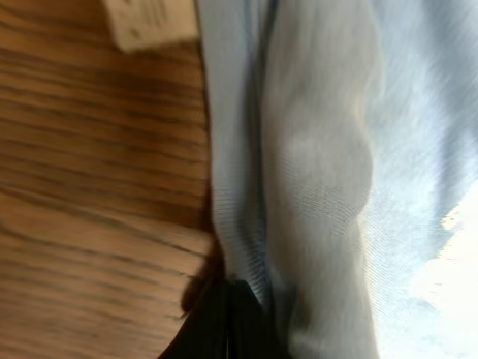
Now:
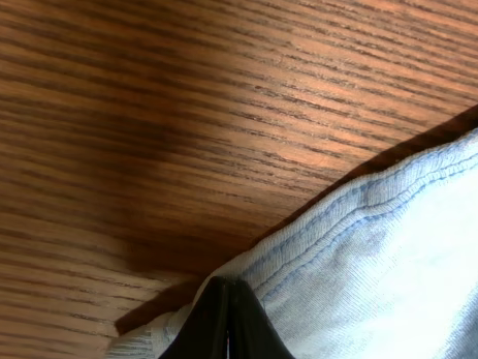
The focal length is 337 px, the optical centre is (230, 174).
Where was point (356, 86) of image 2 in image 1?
out of view
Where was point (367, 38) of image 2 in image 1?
out of view
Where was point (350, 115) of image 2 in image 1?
out of view
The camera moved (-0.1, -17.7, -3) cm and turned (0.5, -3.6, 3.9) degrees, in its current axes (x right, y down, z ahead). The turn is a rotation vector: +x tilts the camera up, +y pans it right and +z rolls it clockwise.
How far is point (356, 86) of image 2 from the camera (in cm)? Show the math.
Same point in image 1: out of view, so can't triangulate
Depth: about 8.6 cm
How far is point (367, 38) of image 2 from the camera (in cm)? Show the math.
Same point in image 1: out of view, so can't triangulate
Depth: about 8.3 cm
